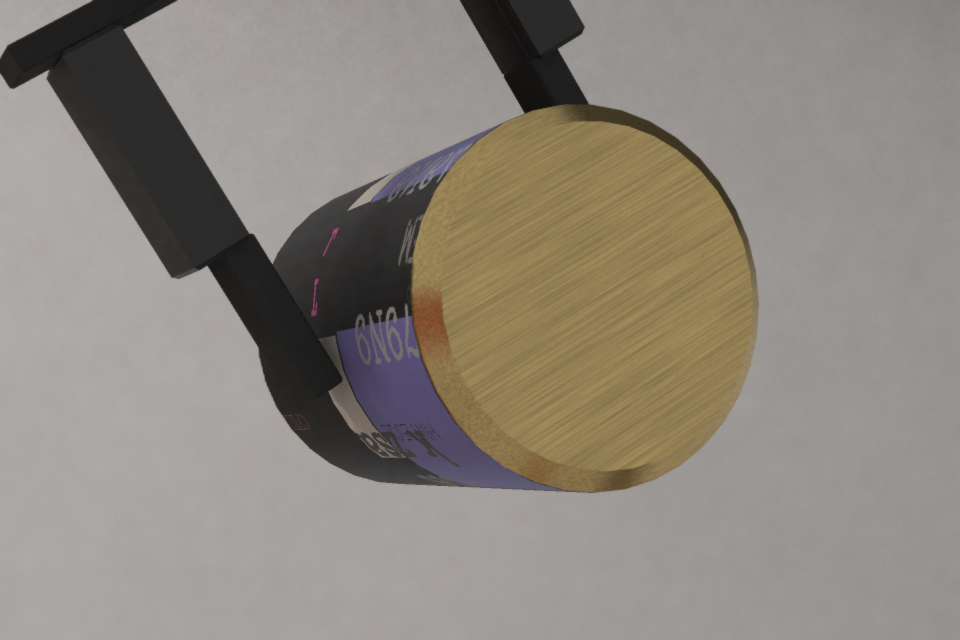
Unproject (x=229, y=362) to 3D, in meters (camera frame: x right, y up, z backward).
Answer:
(-0.110, -0.019, -0.712)

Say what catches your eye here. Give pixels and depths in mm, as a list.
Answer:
- can [526,309]: 298 mm

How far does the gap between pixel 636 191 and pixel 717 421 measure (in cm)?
4.7

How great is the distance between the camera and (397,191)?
324 millimetres

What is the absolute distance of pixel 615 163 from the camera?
12.13 inches

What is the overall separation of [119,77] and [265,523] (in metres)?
0.394

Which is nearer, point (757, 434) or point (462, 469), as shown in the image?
point (462, 469)

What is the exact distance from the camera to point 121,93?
12.47 inches

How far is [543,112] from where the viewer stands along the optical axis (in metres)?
0.306

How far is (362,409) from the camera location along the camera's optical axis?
13.19 inches

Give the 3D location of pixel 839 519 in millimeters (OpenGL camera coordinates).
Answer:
(152, -84, -688)

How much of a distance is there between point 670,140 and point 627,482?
67 mm

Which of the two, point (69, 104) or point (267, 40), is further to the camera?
point (267, 40)

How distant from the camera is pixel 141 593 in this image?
2.220 ft

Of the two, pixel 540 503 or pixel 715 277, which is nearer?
pixel 715 277

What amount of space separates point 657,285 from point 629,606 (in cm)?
38.7

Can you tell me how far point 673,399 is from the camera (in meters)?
0.309

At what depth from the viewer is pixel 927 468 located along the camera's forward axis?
0.695 metres
